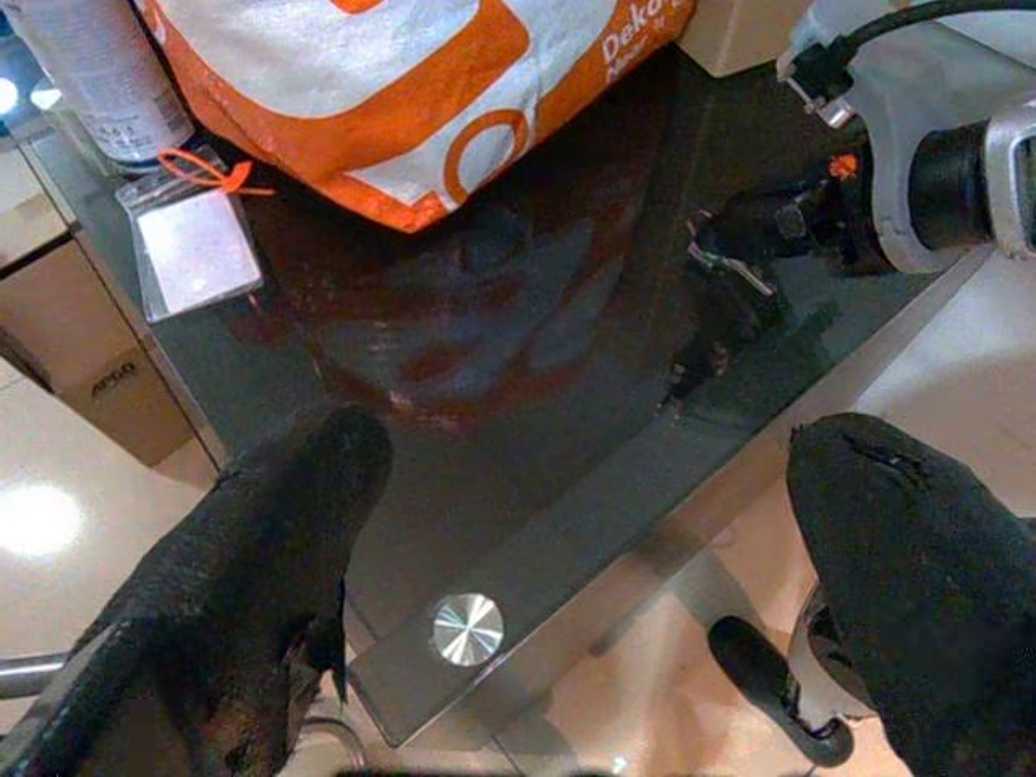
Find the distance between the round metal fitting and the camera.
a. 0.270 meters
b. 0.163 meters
a
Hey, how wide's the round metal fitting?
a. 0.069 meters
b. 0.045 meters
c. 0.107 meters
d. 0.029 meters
d
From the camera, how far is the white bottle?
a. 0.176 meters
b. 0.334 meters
b
